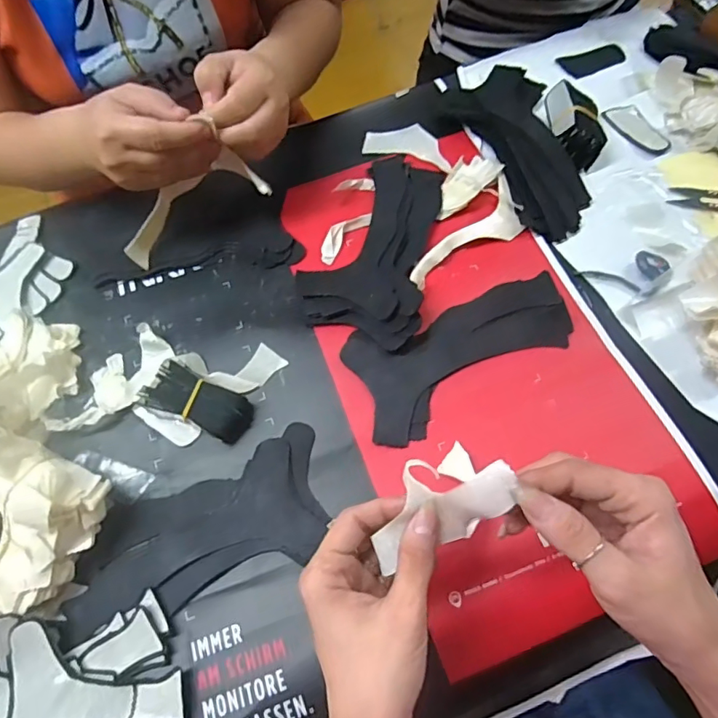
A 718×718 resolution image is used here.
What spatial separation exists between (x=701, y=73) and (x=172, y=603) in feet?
2.381

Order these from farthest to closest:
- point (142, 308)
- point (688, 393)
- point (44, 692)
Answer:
point (142, 308)
point (688, 393)
point (44, 692)

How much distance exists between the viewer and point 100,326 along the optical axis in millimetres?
475

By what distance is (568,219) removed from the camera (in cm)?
48.4

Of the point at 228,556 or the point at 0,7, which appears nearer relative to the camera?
the point at 228,556

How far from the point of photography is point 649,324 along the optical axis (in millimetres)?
459

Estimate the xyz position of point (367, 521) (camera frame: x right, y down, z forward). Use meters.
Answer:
(0.005, 0.091, 0.291)

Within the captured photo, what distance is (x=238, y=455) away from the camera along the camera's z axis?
0.424 m

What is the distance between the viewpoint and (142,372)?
1.494 ft

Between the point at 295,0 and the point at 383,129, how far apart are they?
178 mm

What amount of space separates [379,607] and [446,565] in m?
0.115

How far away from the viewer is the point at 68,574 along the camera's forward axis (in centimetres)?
37.5

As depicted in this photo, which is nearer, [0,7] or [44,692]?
[44,692]

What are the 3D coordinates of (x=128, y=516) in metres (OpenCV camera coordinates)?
(-0.181, 0.124, 0.409)

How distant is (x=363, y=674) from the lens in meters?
0.251

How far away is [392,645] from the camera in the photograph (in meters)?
0.251

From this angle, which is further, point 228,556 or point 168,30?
point 168,30

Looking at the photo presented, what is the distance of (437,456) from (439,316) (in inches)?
4.86

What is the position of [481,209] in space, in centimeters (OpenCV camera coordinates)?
(11.7, -14.2, 49.6)

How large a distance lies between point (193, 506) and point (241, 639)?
103 millimetres

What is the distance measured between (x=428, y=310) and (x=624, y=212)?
0.706 feet

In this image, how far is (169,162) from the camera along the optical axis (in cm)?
41.2

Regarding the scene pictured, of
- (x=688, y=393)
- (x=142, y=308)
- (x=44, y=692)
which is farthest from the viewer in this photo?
(x=142, y=308)
